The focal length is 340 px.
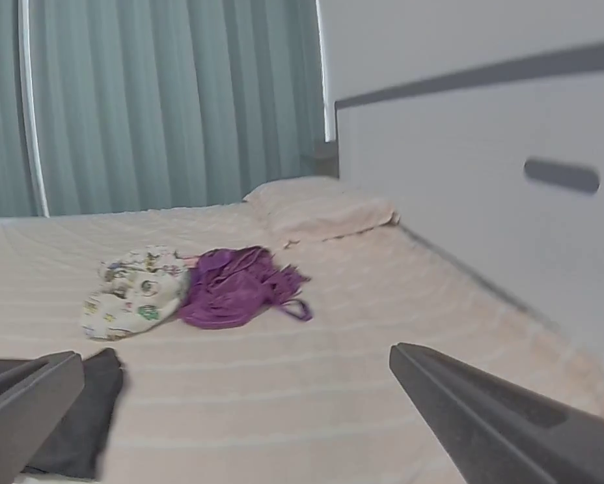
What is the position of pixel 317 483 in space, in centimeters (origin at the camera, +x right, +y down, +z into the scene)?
(2.7, 26.5, 34.2)

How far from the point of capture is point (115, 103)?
5.284 feet

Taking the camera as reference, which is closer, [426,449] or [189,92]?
[426,449]

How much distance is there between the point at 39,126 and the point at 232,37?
1.296 metres

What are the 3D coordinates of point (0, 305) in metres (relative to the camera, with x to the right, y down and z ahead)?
(-0.705, 0.186, 0.609)

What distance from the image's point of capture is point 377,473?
353mm

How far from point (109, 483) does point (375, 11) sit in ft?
4.549

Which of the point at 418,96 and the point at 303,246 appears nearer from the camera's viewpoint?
the point at 418,96

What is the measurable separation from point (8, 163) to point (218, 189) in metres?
1.395

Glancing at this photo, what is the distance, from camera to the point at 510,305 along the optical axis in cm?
62.5

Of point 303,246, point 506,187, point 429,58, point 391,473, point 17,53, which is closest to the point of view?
point 391,473

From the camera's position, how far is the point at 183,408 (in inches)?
17.10

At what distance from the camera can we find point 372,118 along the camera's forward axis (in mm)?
1204

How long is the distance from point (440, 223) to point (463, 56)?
0.405 metres

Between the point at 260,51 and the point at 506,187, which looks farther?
the point at 260,51

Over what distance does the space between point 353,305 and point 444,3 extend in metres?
0.725

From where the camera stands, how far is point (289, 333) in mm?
617

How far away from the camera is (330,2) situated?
145.9 cm

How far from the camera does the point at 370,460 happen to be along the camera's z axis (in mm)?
370

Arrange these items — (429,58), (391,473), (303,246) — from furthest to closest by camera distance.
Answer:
(303,246)
(429,58)
(391,473)

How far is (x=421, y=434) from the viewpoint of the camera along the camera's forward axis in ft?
1.316

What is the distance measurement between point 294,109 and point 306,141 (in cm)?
20.8

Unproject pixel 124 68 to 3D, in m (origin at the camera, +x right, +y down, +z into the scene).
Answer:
(-0.978, -0.967, 1.558)
